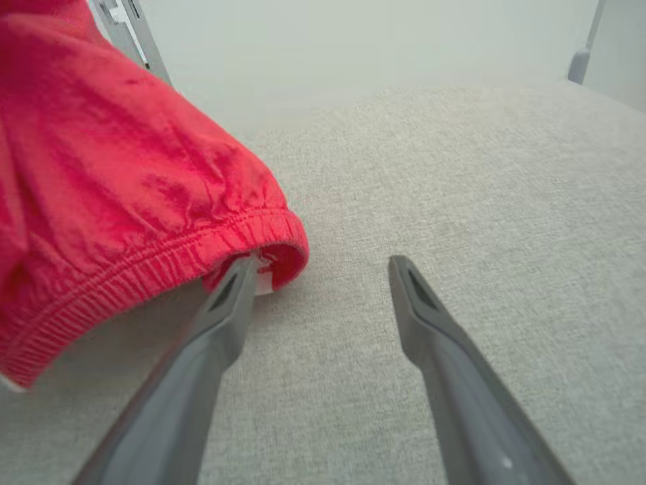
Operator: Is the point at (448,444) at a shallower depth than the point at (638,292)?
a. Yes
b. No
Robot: a
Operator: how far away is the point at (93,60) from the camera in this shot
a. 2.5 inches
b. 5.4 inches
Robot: b
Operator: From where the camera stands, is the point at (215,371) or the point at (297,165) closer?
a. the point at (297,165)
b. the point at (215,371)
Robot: b
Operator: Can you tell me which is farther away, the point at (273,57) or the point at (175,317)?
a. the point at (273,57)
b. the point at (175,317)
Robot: a
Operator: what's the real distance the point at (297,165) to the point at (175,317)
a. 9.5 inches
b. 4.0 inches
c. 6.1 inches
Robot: c
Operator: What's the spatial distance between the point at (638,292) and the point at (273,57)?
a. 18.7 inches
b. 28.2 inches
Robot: b
